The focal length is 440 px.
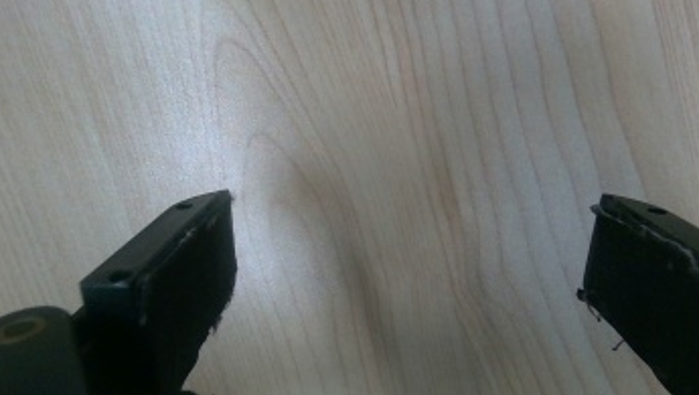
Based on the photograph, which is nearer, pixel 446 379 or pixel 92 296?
pixel 92 296

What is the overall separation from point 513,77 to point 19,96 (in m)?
0.152

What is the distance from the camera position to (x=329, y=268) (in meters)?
0.143

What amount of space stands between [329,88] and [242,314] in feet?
0.257

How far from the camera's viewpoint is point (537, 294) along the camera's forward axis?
145 millimetres

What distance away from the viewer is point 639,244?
7.8cm

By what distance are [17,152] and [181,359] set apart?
0.349 ft

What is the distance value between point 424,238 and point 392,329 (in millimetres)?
32

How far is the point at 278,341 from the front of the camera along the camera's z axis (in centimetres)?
14.6

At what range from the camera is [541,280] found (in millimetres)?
144

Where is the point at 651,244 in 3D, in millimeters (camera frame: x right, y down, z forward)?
(53, 8, 75)

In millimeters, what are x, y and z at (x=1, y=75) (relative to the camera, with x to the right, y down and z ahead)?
(-105, -37, 136)

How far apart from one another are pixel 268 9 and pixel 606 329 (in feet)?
0.499

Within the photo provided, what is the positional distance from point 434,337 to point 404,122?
7.2cm

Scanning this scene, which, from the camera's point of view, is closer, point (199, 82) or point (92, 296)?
point (92, 296)

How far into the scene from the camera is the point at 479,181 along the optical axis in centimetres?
14.0

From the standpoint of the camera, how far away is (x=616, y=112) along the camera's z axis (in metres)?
0.137

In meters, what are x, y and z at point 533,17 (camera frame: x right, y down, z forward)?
(0.057, -0.056, 0.134)

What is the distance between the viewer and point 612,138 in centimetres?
13.8

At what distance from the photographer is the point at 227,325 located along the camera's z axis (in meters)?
0.145
